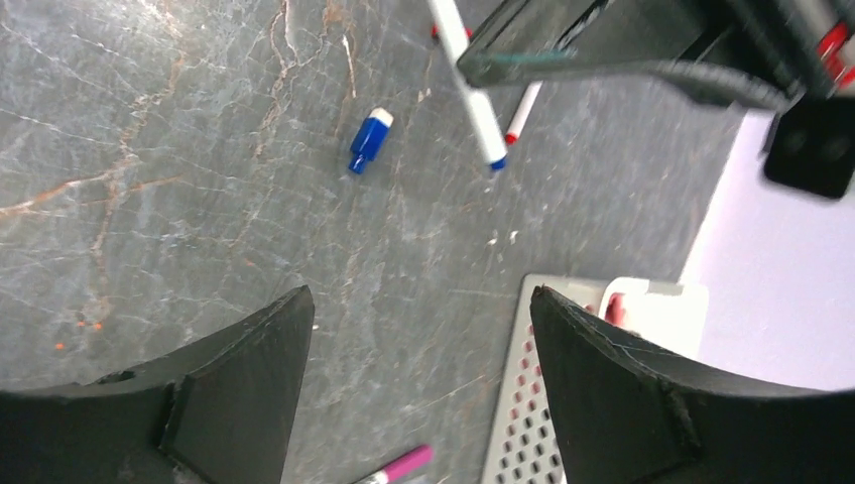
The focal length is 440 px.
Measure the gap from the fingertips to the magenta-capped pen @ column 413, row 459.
22.8 cm.

